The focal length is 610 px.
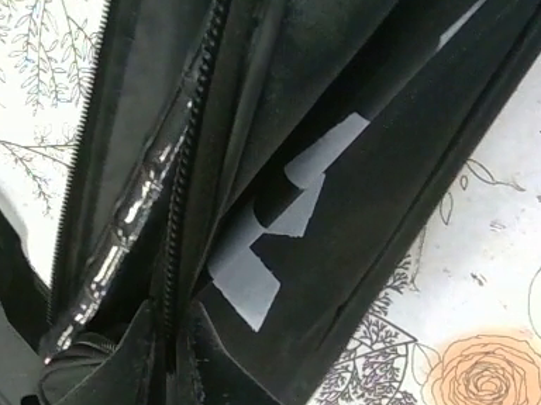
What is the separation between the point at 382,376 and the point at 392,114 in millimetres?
94

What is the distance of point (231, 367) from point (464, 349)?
13.9 centimetres

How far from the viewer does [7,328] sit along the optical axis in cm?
23.9

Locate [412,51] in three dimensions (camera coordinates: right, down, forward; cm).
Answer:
(3.8, -4.2, 18.0)

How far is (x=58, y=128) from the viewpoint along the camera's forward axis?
0.717 feet

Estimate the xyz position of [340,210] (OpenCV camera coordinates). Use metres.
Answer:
(0.020, 0.003, 0.190)

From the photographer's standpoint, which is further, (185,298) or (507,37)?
(507,37)

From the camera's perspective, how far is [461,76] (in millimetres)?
188

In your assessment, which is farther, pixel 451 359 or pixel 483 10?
pixel 451 359

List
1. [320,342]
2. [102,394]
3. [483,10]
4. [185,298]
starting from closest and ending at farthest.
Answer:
[102,394], [185,298], [483,10], [320,342]

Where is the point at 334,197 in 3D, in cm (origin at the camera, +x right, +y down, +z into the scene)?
(1.8, -0.1, 18.8)

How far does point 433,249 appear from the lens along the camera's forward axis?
20.9 centimetres

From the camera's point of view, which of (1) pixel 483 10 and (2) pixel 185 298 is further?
(1) pixel 483 10

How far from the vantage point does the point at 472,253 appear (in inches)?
8.19

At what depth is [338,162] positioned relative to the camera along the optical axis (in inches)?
7.26

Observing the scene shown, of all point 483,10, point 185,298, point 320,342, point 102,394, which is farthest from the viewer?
point 320,342

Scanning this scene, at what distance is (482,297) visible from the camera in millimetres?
211

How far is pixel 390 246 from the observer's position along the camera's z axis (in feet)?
0.660

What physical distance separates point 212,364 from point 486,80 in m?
0.131

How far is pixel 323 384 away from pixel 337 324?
0.107 feet

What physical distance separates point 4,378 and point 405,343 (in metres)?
0.164

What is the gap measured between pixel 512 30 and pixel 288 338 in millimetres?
111

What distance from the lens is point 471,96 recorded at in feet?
0.625
